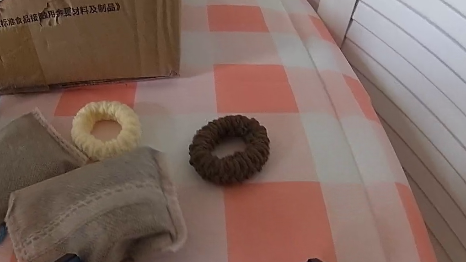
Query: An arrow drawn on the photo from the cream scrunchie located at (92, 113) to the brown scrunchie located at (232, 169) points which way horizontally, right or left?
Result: right
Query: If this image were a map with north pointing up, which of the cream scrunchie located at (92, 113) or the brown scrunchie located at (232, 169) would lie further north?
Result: the cream scrunchie
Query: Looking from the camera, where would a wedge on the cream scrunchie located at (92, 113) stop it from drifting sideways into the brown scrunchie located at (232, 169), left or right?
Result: right
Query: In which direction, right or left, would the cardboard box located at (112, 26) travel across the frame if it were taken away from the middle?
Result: left
